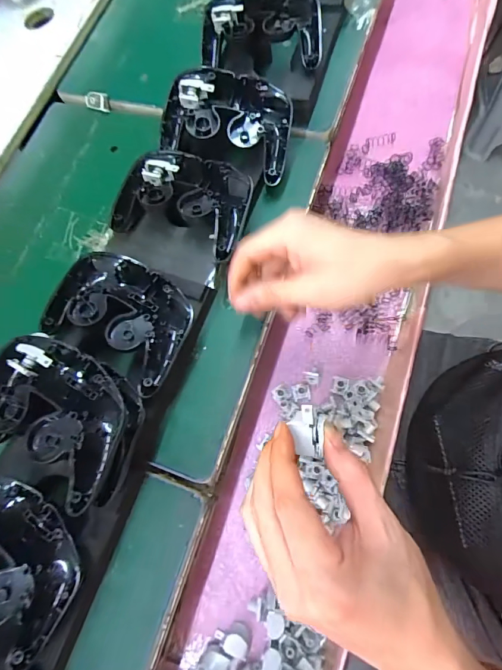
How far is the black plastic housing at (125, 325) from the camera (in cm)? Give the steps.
Edge pixels: (63, 277), (178, 352)
Physical span ≈ 13.4 cm
Span in pixels = √((178 − 63)² + (352 − 277)²) = 137 px
Focal length ≈ 380 px
Depth = focal length × physical span ÷ span in pixels = 380 × 13.4 ÷ 137 = 37.2 cm
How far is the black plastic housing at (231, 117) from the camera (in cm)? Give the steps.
Edge pixels: (168, 98), (288, 140)
Physical span ≈ 14.0 cm
Span in pixels = √((288 − 168)² + (140 − 98)²) = 127 px
Depth = focal length × physical span ÷ span in pixels = 380 × 14.0 ÷ 127 = 41.9 cm
